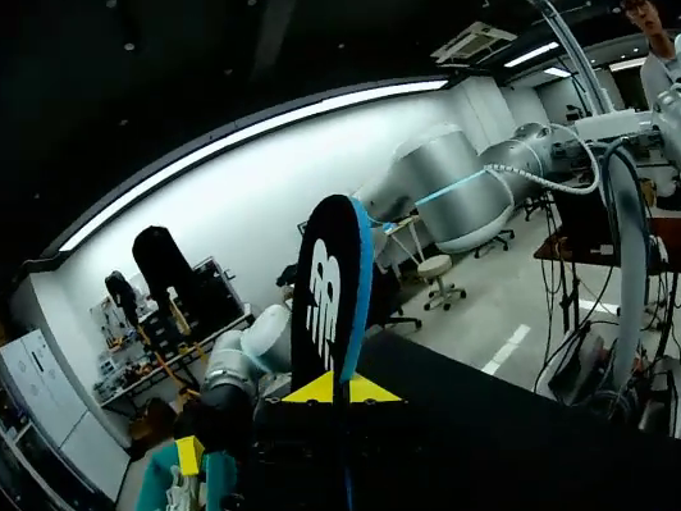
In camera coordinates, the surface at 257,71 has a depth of 2.37 m.
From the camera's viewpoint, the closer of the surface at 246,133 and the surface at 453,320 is the surface at 453,320.
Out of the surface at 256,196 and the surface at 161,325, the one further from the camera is the surface at 256,196.
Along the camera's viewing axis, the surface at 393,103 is 3.70 m out.
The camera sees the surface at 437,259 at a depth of 2.46 m.
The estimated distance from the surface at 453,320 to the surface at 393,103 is 3.34 m.
